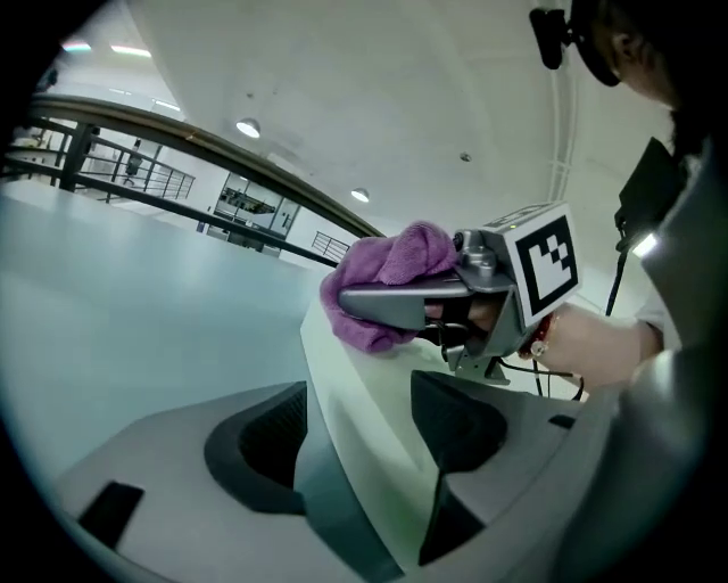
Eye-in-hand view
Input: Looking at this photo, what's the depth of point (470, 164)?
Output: 2619 millimetres
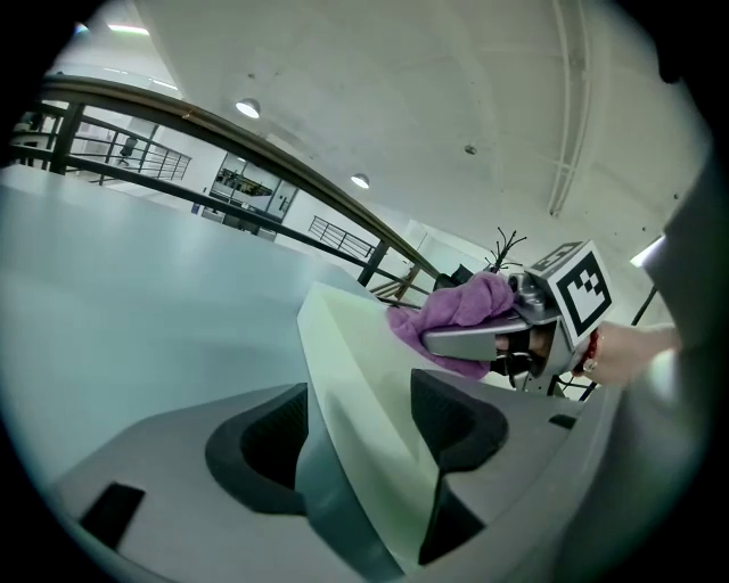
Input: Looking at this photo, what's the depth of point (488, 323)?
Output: 140 millimetres
